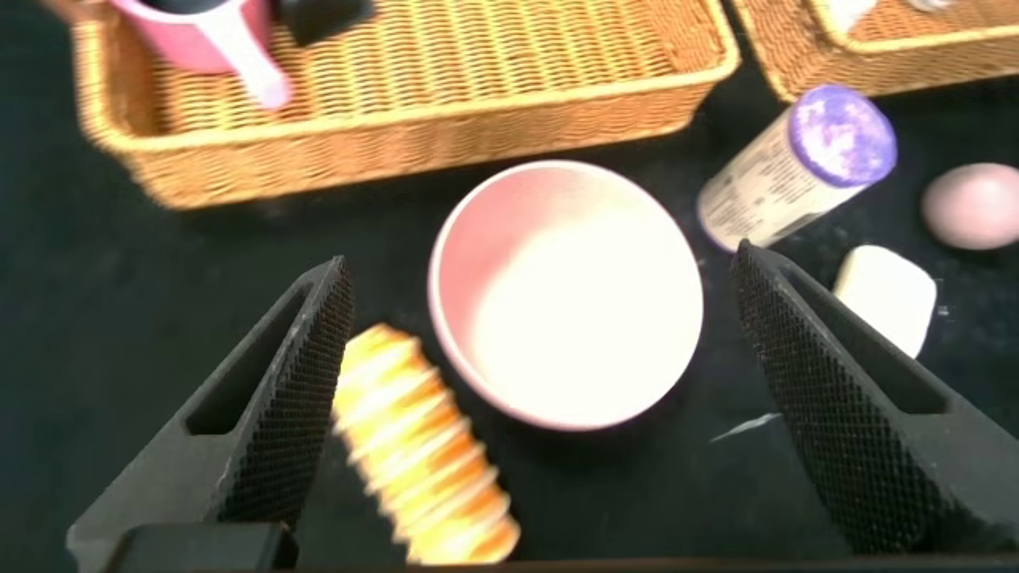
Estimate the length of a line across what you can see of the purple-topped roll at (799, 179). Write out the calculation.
Real span ≈ 6.0 cm
Opposite edges: (768, 127), (819, 213)
Apparent span = √((819 − 768)² + (213 − 127)²) = 100 px
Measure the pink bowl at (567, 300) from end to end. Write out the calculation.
Real span ≈ 15.0 cm
Opposite edges: (466, 196), (663, 393)
Apparent span = √((663 − 466)² + (393 − 196)²) = 279 px
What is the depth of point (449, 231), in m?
0.277
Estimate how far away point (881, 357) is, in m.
0.085
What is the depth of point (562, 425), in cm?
25.3
